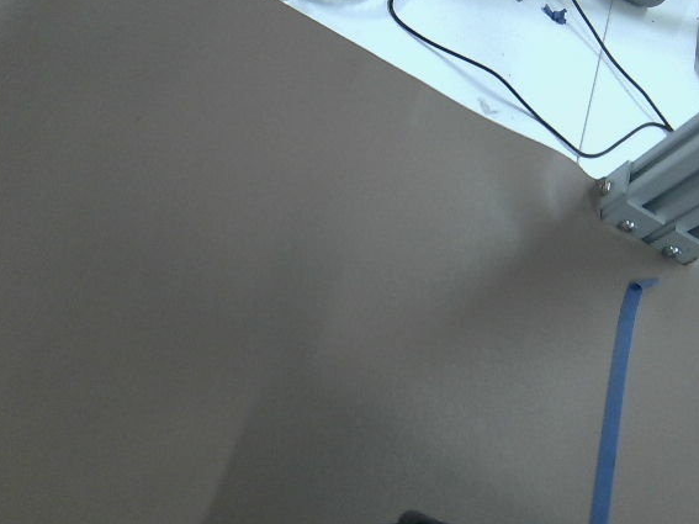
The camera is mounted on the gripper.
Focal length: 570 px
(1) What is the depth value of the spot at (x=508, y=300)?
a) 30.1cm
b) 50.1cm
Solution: a
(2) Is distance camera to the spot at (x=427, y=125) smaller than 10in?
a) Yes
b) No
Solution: b
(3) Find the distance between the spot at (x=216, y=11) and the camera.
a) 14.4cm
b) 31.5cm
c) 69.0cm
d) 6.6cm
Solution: b
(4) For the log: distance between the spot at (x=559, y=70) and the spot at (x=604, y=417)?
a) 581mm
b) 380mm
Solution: b
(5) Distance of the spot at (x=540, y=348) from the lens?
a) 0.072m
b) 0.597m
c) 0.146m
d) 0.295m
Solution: d
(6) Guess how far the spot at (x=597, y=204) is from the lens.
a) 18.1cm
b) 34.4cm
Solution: b
